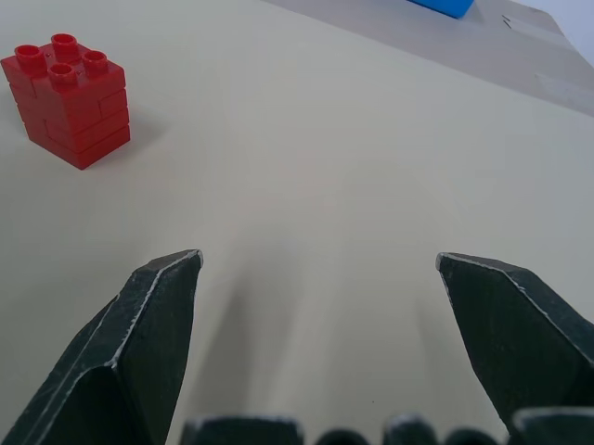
Operator: Tell which is farther away: the surface at <81, 120> or the surface at <497, 368>.
Robot: the surface at <81, 120>
Operator: Identify whichever of the surface at <561, 360> and the surface at <84, 175> lies farther from the camera.
Robot: the surface at <84, 175>
Operator: Measure the surface at <81, 66> to the surface at <84, 175>, straight line. Report lengths in millimetres.
Robot: 44 mm
Operator: Need to know the nearer one: the surface at <81, 66> or the surface at <506, 405>.
Robot: the surface at <506, 405>
Operator: What depth does the camera see the surface at <484, 358> at in millimetres?
Robot: 81 mm
Operator: How far is the surface at <506, 405> from the surface at <497, 368> in millimetres?
Robot: 7 mm
